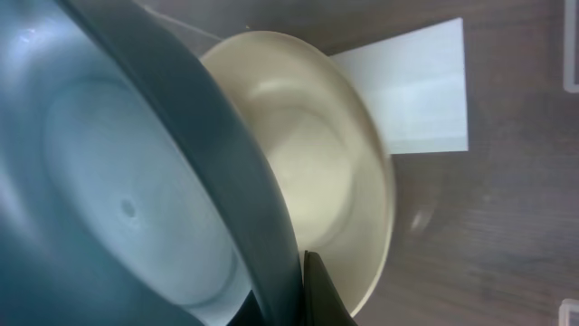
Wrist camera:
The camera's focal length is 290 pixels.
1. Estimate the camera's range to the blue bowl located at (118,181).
Approximately 13.0 centimeters.
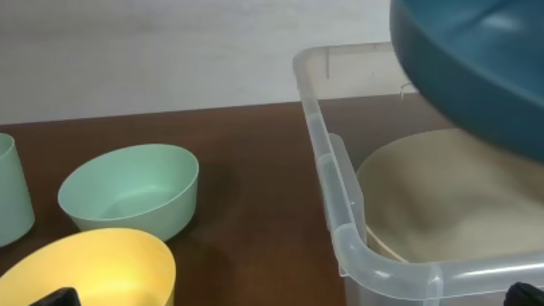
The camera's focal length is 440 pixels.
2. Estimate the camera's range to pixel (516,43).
Approximately 33.4 centimeters.
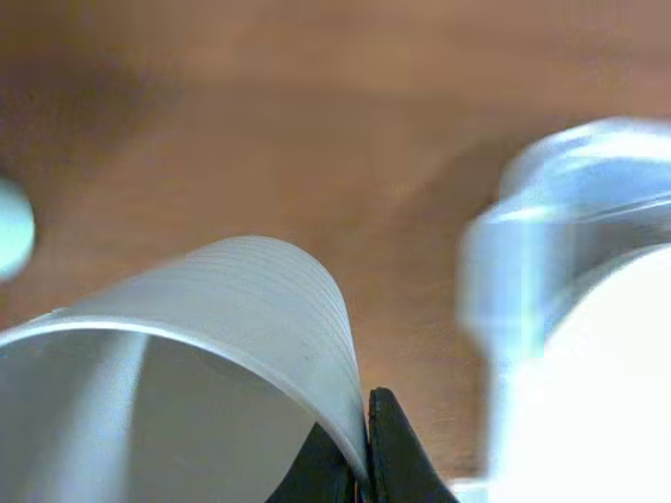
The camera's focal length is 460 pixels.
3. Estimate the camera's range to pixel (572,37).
Approximately 30.4 centimeters.
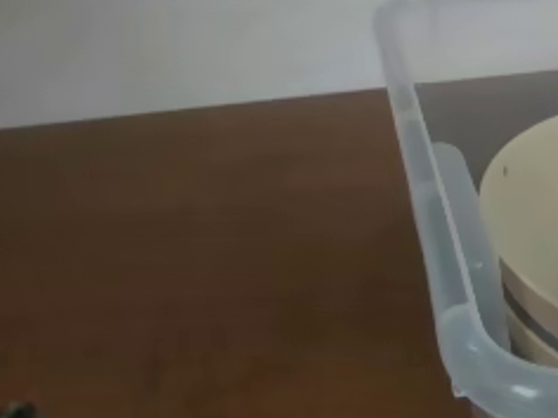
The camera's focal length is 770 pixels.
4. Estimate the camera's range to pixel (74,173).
Approximately 56.6 centimeters.
